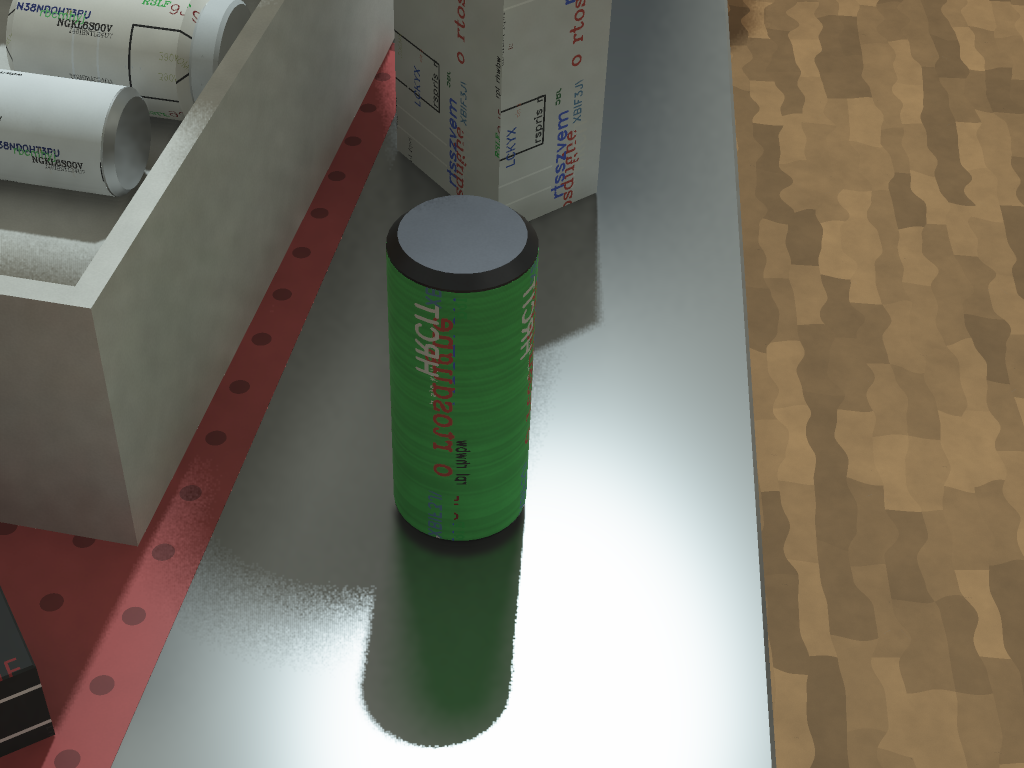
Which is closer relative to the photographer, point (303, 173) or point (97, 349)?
point (97, 349)

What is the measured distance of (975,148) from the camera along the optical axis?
227.6 centimetres

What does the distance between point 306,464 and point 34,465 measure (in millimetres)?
110

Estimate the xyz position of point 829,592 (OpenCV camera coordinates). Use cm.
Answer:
(33.2, 21.8, 165.4)

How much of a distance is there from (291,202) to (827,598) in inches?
41.21

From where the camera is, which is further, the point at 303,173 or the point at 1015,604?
the point at 1015,604

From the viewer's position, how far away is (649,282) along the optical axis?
743 millimetres

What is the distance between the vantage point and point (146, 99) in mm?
794

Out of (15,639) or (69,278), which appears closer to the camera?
(15,639)

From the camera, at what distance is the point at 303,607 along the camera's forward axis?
59.3 centimetres

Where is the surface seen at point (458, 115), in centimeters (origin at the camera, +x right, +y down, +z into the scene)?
(-2.5, -12.8, 75.1)

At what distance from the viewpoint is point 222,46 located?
0.782m

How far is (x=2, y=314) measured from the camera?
542 mm

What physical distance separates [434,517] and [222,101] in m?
0.186

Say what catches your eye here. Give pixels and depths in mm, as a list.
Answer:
- can (461, 364): 551 mm

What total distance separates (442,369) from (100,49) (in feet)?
1.090

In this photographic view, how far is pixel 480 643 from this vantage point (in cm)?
58.3

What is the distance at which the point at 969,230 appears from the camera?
212.9cm
